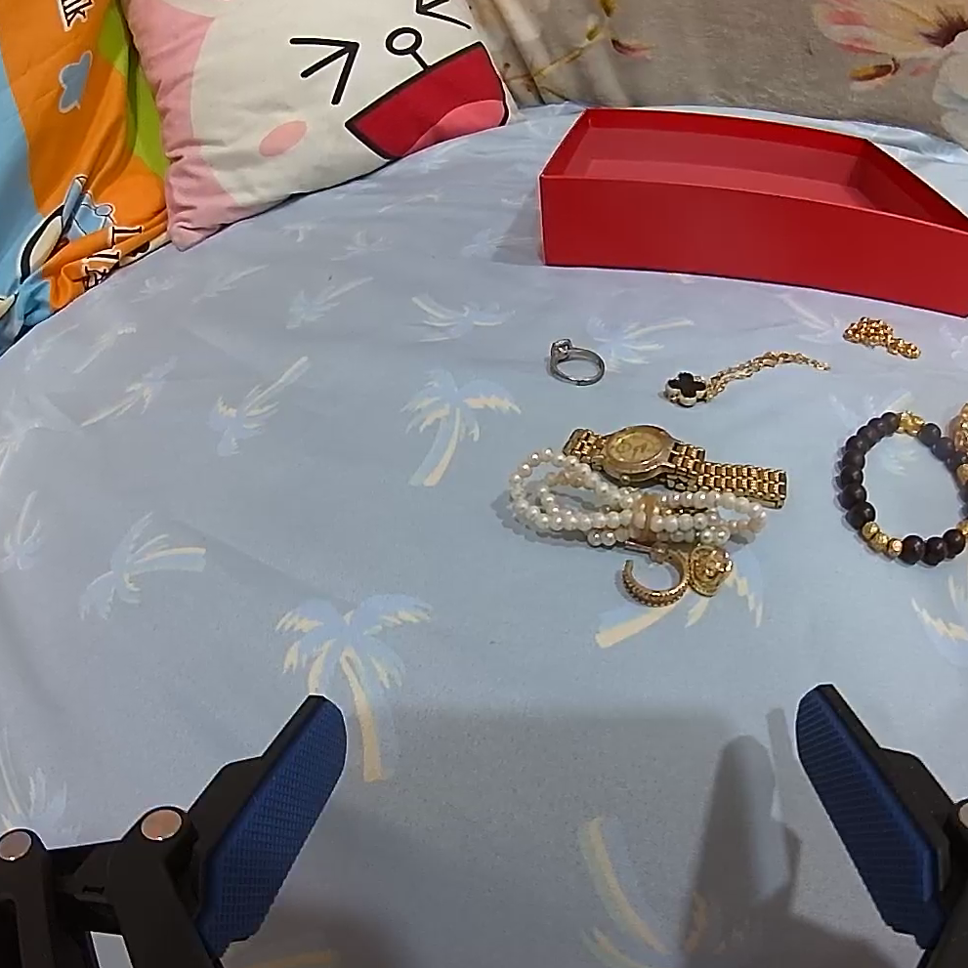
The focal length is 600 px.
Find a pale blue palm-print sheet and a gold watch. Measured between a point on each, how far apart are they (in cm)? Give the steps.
Pale blue palm-print sheet: pixel (573, 915), depth ≈ 10.2 cm
Gold watch: pixel (644, 452), depth ≈ 17.9 cm
Difference across the image ≈ 10.2 cm
Depth difference = 17.9 - 10.2 = 7.7 cm
Straight-line distance = sqrt(difference across the image^2 + depth difference^2) = sqrt(10.2^2 + 7.7^2) = 12.8 cm
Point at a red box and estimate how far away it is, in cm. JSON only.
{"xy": [682, 192], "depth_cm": 25.1}
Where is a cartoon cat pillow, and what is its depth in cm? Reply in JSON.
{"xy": [302, 64], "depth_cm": 35.7}
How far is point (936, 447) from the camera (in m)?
0.190
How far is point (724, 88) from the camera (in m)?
0.502
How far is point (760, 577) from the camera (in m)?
0.157
